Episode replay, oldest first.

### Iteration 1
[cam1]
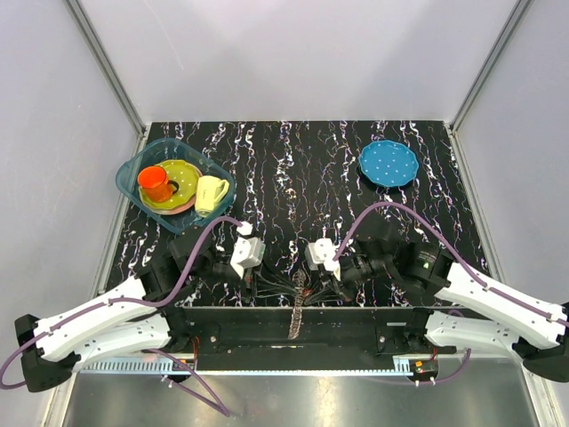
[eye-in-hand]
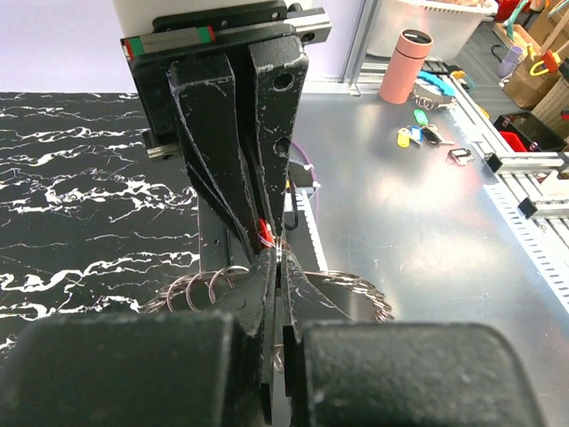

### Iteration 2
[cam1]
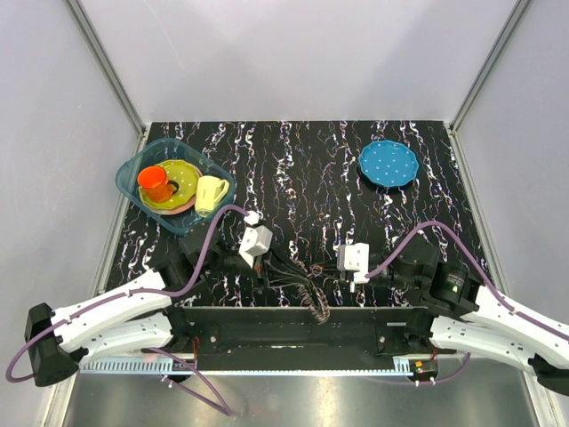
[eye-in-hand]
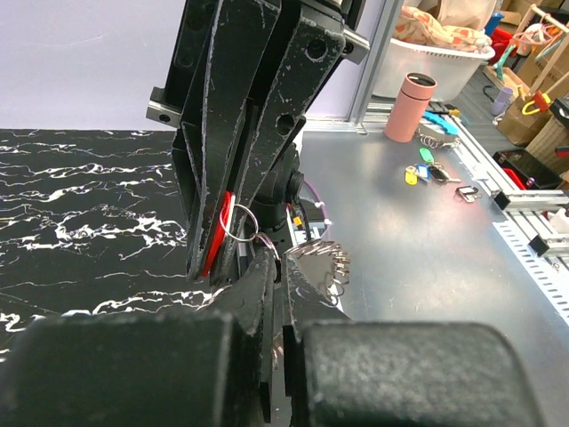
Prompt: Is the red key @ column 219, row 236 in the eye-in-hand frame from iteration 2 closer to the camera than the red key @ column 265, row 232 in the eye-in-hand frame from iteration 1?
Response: Yes

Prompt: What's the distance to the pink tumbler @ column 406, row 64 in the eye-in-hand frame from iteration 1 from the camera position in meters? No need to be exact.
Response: 0.69 m

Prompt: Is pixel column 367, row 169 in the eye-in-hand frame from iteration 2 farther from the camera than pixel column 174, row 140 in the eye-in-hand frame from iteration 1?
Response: Yes

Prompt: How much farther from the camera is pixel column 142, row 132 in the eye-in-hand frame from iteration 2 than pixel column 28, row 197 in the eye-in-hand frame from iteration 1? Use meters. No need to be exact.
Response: 0.18 m

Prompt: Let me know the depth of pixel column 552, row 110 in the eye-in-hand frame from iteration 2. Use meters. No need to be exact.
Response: 2.15 m

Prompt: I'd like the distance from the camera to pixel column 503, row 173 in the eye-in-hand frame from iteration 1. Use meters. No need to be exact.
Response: 0.66 m

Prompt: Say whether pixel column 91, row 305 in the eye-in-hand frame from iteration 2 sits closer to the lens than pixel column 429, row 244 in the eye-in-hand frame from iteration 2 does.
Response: Yes

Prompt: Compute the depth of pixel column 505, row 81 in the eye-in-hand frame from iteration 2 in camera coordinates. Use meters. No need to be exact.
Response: 3.13 m

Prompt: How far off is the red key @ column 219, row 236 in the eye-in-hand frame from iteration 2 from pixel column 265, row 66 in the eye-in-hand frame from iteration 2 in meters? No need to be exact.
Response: 0.08 m

